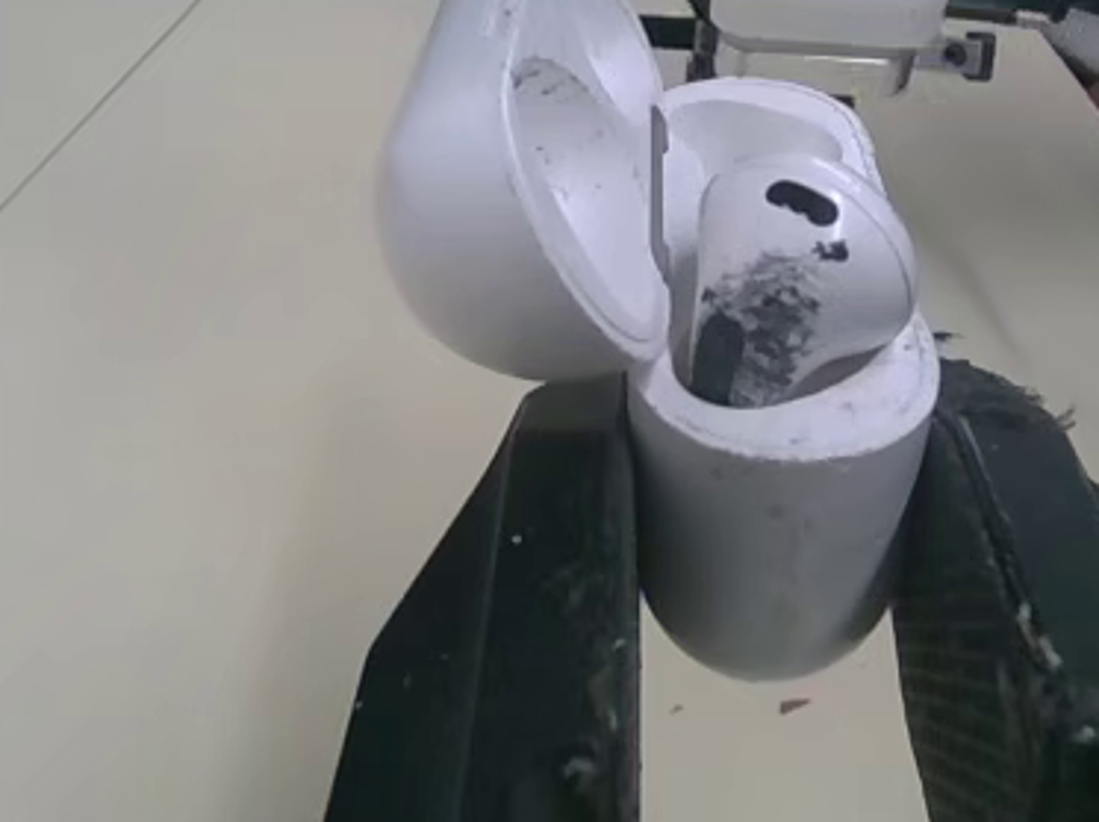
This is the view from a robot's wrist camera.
(1) Do you know how wide the earbud near (802,248) is?
Solution: 14 mm
(2) What's the depth to the lid near (522,157)?
Solution: 69 mm
(3) From the camera, how far is the earbud near (802,248)?
Solution: 73 mm
